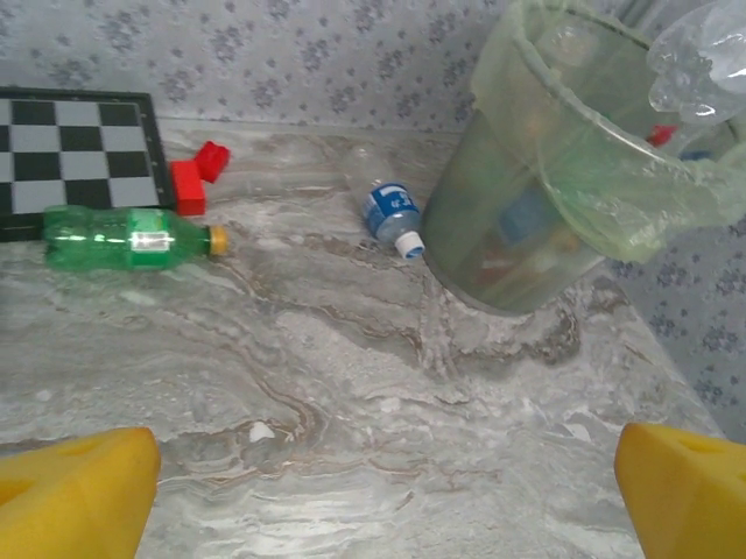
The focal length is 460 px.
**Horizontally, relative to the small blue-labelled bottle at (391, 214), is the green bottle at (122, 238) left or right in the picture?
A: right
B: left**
B

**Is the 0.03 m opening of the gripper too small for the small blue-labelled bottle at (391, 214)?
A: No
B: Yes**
B

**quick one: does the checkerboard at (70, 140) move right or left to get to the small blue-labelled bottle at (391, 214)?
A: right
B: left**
A

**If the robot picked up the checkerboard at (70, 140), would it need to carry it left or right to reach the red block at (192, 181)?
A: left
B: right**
B

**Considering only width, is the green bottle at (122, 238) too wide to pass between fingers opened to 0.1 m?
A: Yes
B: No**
B

